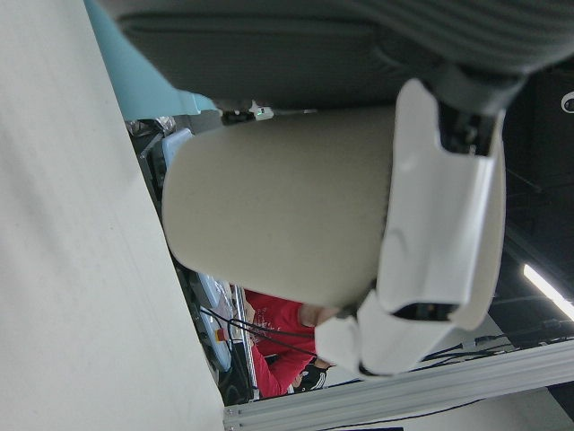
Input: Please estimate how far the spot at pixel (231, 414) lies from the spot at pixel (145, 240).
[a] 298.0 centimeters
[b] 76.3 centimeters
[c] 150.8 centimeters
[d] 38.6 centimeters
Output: d
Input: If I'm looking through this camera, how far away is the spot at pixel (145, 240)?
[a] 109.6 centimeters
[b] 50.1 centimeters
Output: b
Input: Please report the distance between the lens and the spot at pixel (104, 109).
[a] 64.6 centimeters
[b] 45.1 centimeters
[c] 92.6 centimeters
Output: b
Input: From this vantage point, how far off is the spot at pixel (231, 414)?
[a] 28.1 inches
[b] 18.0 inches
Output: a
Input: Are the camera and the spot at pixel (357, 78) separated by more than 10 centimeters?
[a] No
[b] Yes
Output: a
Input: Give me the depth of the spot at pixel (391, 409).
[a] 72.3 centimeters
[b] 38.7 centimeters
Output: a
